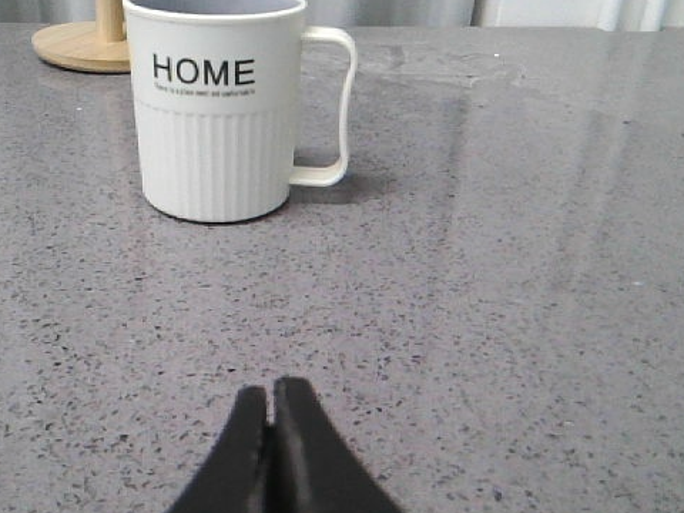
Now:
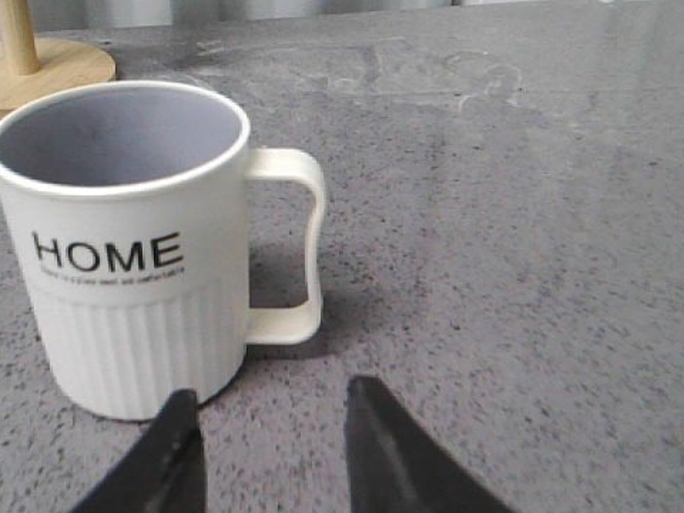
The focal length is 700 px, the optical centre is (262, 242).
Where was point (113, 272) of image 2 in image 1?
[206, 85]
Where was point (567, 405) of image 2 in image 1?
[532, 235]
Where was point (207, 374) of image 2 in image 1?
[261, 193]
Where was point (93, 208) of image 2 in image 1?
[199, 30]
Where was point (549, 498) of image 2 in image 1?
[510, 275]
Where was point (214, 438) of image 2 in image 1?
[263, 235]
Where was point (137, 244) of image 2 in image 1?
[225, 63]
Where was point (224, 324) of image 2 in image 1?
[276, 151]
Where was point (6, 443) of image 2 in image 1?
[112, 228]
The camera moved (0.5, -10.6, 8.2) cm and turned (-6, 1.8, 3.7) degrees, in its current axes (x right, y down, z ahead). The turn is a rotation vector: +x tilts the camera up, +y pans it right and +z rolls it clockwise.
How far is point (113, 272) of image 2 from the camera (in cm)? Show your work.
Match in image 1: (206, 85)
Lens distortion: small
Without the rotation = (206, 85) rotated by (6, -1.8, -3.7) degrees = (169, 10)
Disparity in y = 10 - 272 = -262 px
Pixels from centre = 10 - 242 = -232 px
Depth = (focal length * move down - pixels from centre * move ahead) / disparity = (700 * (-10.6) - (-232) * 8.2) / (-262) = (-7420 - (-1902.4)) / (-262) = -5517.6 / (-262) = 21.1 cm
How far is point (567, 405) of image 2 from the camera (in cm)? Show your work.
Match in image 1: (532, 235)
Lens distortion: small
Without the rotation = (532, 235) rotated by (6, -1.8, -3.7) degrees = (506, 145)
Disparity in y = 145 - 405 = -260 px
Pixels from centre = 145 - 242 = -97 px
Depth = (focal length * move down - pixels from centre * move ahead) / disparity = (700 * (-10.6) - (-97) * 8.2) / (-260) = (-7420 - (-795.4)) / (-260) = -6624.6 / (-260) = 25.5 cm
